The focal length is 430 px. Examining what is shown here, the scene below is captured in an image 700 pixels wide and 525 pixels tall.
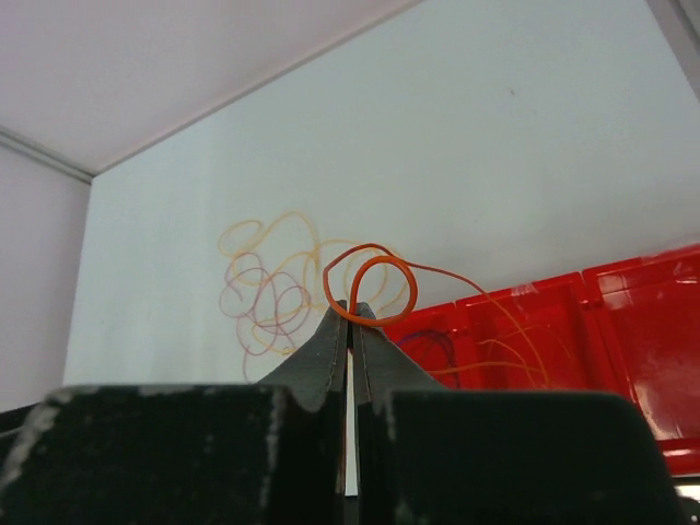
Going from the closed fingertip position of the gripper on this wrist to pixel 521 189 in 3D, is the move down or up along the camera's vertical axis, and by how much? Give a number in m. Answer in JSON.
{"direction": "up", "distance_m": 0.110}

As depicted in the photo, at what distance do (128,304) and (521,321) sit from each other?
0.699 metres

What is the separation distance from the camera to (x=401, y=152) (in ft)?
2.027

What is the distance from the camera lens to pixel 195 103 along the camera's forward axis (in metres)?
0.857

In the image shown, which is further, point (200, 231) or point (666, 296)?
point (200, 231)

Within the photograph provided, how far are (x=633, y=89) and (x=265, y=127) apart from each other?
56.3 cm

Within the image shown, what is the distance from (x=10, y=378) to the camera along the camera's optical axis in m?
0.800

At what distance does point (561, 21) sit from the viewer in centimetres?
56.0

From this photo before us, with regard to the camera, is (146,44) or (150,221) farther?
(150,221)

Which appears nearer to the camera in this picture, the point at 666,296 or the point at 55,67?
the point at 666,296

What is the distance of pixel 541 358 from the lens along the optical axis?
45.5cm

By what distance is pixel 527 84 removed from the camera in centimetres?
55.6

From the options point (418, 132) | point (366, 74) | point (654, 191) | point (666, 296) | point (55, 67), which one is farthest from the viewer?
point (55, 67)

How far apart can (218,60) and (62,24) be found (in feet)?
0.785

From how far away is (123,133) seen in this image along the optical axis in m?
0.918

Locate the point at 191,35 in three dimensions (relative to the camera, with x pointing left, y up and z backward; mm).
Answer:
(277, 390, -719)

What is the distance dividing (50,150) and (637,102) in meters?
1.106

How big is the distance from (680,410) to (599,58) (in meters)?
0.412

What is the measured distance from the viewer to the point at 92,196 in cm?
98.5

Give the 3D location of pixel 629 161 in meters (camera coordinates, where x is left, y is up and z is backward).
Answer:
(-0.307, 0.117, -0.474)

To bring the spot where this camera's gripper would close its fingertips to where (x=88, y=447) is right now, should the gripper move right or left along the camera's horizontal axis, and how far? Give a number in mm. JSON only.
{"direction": "left", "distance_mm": 19}

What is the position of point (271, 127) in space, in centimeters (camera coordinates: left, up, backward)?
(14.9, 24.7, -76.4)

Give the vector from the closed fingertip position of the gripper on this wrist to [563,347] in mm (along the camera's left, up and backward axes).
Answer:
(-221, -69, -298)

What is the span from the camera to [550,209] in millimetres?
499

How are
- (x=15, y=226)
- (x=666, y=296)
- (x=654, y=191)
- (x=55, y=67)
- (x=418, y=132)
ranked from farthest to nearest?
(x=15, y=226) > (x=55, y=67) > (x=418, y=132) > (x=654, y=191) > (x=666, y=296)

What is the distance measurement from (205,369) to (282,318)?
161 millimetres

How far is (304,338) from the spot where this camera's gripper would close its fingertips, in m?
0.468
